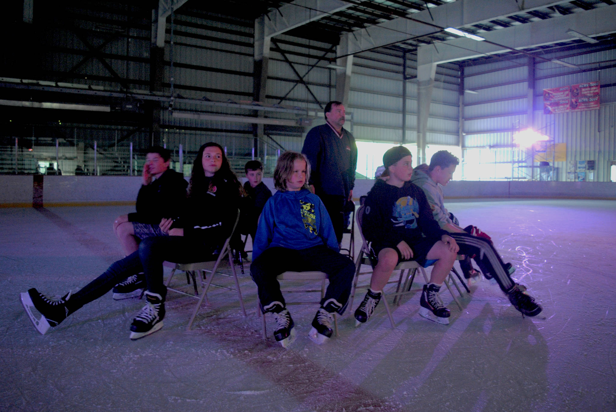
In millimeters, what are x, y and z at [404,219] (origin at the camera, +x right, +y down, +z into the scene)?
(626, 86, 2922)

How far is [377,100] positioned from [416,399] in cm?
2213

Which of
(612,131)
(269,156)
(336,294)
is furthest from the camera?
(612,131)

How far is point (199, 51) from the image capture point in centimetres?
1798

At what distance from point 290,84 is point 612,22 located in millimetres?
12177

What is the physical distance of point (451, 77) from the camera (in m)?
25.7

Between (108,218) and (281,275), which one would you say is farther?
(108,218)

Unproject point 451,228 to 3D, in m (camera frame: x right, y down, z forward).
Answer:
(0.99, 0.16, 3.09)

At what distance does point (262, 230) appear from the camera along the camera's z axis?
2645 millimetres

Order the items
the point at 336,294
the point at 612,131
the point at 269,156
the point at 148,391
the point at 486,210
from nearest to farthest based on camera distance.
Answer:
1. the point at 148,391
2. the point at 336,294
3. the point at 486,210
4. the point at 269,156
5. the point at 612,131

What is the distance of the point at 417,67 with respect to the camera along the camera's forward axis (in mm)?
23469

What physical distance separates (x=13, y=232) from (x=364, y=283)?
552cm

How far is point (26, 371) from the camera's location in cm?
200

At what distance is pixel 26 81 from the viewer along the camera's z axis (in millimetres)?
13977

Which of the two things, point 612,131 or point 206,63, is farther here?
point 612,131

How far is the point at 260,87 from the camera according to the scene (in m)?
18.3

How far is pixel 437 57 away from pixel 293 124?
7.50 metres

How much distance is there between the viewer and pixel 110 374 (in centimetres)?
199

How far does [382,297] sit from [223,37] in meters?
17.7

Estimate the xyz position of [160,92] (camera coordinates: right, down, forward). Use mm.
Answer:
(-5272, -4063, 16016)

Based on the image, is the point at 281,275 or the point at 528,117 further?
the point at 528,117

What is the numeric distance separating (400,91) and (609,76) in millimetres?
9753

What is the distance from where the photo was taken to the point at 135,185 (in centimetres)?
1308
